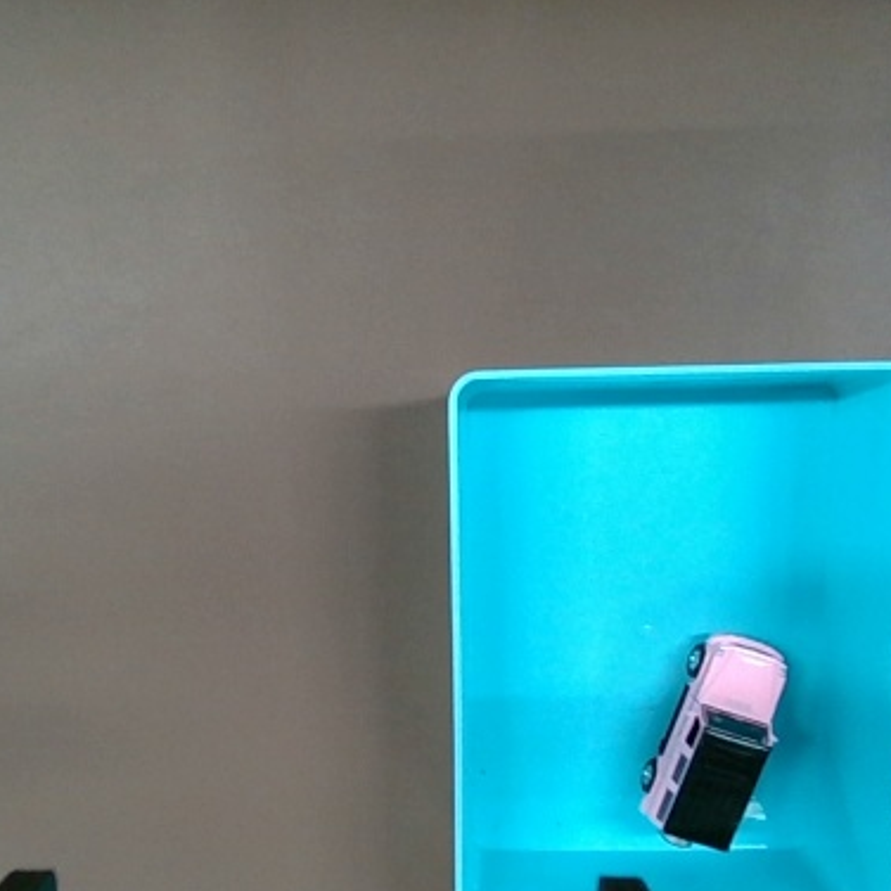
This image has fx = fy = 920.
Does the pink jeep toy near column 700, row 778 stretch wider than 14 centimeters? No
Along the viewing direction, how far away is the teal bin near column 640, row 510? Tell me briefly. 56.2 centimeters or so.
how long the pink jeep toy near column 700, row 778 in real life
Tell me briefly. Estimated 12.9 centimeters.
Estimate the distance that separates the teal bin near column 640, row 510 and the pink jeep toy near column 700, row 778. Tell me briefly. 16.4 centimeters
